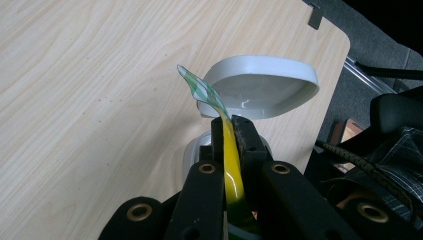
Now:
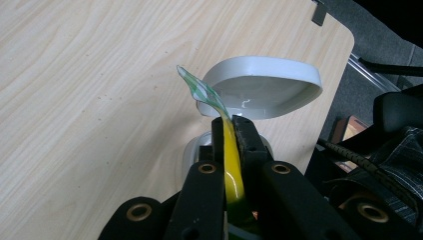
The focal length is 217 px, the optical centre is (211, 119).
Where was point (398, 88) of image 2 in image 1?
[394, 91]
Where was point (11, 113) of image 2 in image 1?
[11, 115]
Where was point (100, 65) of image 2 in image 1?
[100, 68]
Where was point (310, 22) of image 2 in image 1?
[307, 26]
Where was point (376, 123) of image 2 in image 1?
[373, 124]
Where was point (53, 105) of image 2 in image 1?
[53, 107]
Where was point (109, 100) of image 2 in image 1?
[109, 102]
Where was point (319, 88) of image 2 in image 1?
[316, 86]
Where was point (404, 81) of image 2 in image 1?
[400, 84]
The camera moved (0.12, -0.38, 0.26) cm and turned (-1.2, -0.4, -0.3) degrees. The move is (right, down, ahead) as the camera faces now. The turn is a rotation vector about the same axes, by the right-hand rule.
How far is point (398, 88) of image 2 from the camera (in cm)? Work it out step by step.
In image 1: (394, 91)
Lens distortion: small
Corrected for the turn = (394, 91) rotated by (1.2, 0.4, 0.3) degrees = (397, 87)
Shift in x = 397 − 398 = -1 px, too small to triangulate
Depth ≈ 125.8 cm
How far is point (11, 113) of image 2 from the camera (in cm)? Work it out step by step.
In image 1: (11, 115)
Lens distortion: small
Corrected for the turn = (11, 115) rotated by (1.2, 0.4, 0.3) degrees = (14, 109)
Shift in y = 109 − 113 = -4 px, too small to triangulate
Depth ≈ 23.1 cm
